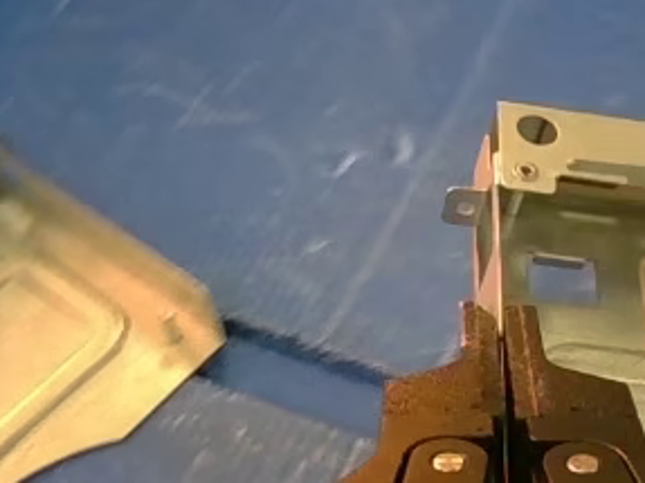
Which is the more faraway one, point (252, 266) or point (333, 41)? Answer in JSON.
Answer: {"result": "point (333, 41)"}
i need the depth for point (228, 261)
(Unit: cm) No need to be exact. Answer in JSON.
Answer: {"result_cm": 28}
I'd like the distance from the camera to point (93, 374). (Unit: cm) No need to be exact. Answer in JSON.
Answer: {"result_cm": 26}
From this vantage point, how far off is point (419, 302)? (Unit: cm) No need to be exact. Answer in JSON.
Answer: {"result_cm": 27}
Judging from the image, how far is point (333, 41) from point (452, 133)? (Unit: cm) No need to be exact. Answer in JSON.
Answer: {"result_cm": 6}
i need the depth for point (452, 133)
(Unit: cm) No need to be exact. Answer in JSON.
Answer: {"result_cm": 31}
